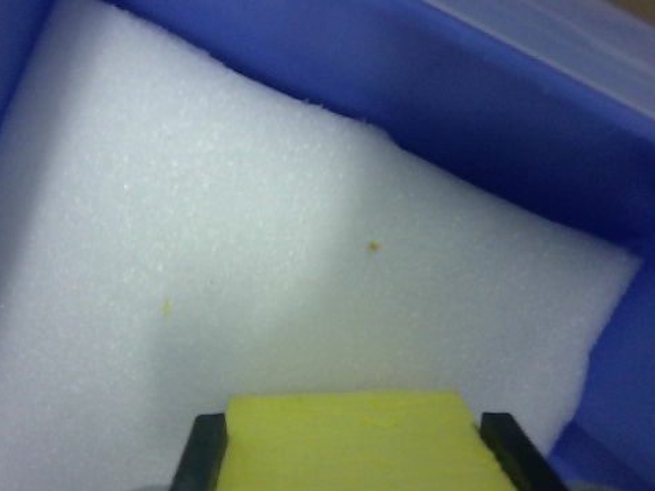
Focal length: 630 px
1. closer one? pixel (453, 490) / pixel (41, 373)
Tell me briefly.
That would be pixel (453, 490).
2. closer one? pixel (571, 401) / pixel (52, 198)
Tell me briefly.
That would be pixel (52, 198).
3. Is pixel (165, 288) more than 8 cm from where the picture was taken? (yes/no)
yes
4. What's the spatial distance between pixel (453, 490) and pixel (52, 198) in centimetres? Tell me briefly.
Looks like 11.0 cm.
5. Pixel (415, 445) is how far from the camera in centimetres? Tell me briefly.
I'd say 13.8 cm.
6. Depth to pixel (410, 422), please. In centimetres, please. Tell me briefly.
Somewhere near 14.8 cm.
